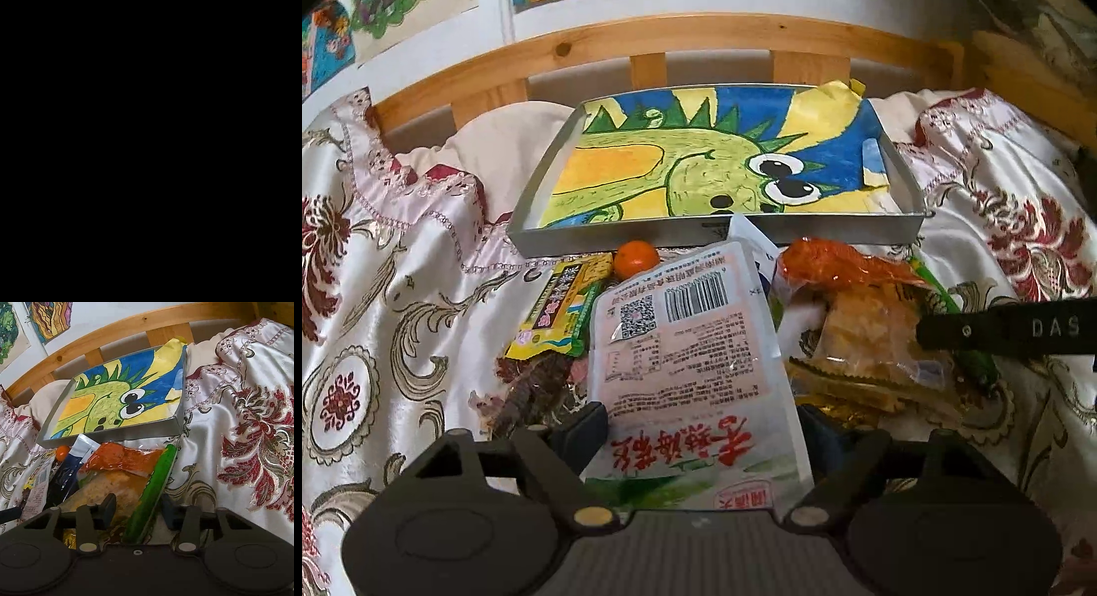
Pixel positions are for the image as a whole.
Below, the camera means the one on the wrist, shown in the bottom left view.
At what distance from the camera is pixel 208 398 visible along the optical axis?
0.255m

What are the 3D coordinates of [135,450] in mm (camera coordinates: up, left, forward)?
(-2, 15, 214)

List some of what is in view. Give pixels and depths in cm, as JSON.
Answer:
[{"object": "dark blue packet", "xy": [68, 474], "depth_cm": 22.0}, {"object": "orange-red packet", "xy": [122, 460], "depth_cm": 20.4}, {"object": "long green stick pack", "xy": [154, 492], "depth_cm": 15.0}]

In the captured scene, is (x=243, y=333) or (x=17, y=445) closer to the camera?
(x=243, y=333)

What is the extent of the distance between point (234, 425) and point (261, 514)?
0.109 m

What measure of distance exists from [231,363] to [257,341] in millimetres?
68

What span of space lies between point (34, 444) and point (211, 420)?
454 mm

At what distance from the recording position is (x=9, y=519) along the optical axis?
0.556ft

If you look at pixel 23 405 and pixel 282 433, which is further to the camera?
pixel 23 405

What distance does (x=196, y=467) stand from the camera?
0.515 ft

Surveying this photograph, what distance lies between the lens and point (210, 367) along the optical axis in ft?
0.918

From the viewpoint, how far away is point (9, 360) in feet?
1.510

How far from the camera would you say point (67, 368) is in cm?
46.3

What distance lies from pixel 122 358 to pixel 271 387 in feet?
1.203

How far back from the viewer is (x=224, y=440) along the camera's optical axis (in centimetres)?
17.3

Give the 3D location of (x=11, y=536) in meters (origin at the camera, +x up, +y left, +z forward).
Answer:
(-0.036, 0.056, 0.046)

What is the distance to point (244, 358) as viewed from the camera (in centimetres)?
20.0

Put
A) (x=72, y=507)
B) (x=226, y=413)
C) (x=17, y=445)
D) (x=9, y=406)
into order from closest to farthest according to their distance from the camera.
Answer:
(x=72, y=507), (x=226, y=413), (x=17, y=445), (x=9, y=406)
